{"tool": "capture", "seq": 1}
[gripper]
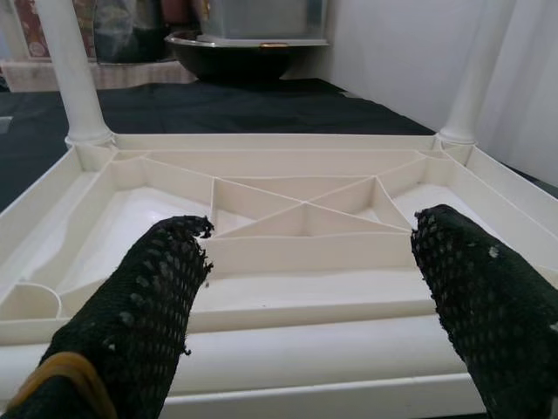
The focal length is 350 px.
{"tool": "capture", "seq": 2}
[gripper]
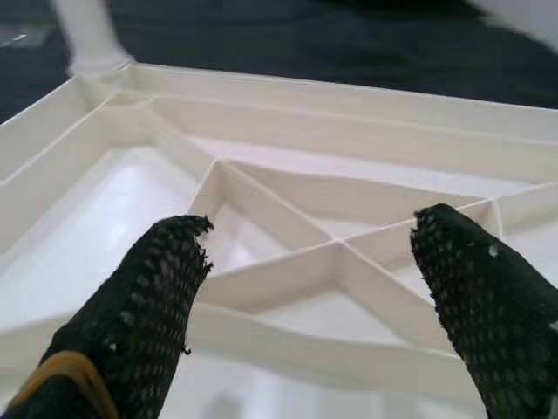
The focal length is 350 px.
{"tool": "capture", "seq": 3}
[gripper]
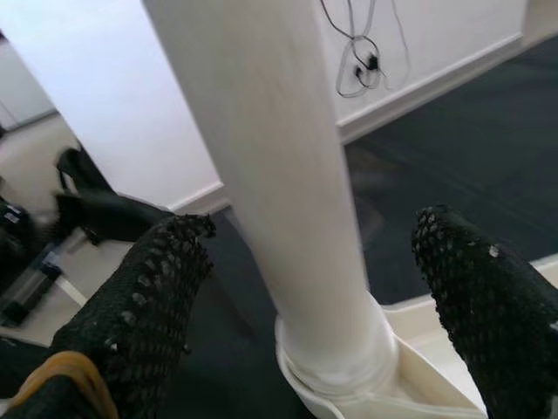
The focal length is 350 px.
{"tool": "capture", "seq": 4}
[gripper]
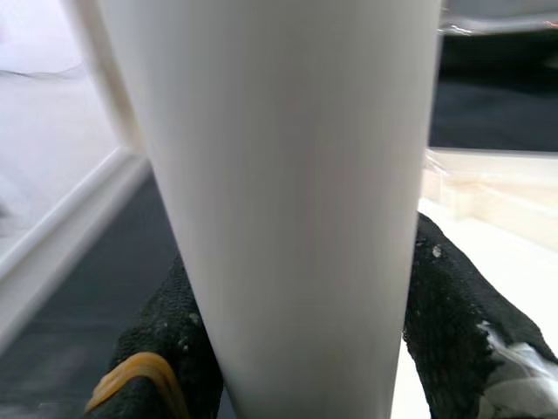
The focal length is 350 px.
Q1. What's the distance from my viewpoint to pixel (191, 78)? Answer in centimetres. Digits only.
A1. 5.1

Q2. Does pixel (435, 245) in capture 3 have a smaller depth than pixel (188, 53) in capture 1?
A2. Yep.

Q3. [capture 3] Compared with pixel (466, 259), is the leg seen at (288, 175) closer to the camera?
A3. Nope.

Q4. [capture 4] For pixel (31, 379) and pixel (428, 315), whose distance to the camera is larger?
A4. pixel (31, 379)

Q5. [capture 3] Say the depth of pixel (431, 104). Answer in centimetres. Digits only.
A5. 40.1

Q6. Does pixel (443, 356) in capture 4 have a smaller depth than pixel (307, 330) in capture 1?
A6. Yep.

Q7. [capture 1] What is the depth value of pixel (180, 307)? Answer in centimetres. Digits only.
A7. 8.0

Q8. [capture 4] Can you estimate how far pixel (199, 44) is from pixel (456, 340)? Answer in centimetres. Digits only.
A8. 6.2

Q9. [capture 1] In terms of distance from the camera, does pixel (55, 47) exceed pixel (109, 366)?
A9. Yep.

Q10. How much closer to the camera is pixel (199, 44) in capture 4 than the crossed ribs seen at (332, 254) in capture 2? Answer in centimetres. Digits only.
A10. 12.4

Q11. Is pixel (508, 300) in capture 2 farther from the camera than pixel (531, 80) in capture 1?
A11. Nope.

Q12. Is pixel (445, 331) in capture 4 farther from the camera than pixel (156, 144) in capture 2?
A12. Nope.

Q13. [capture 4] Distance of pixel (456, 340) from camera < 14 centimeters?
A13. Yep.

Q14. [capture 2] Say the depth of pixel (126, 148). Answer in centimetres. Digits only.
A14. 27.1

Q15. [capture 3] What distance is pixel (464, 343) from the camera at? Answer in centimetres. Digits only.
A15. 7.6

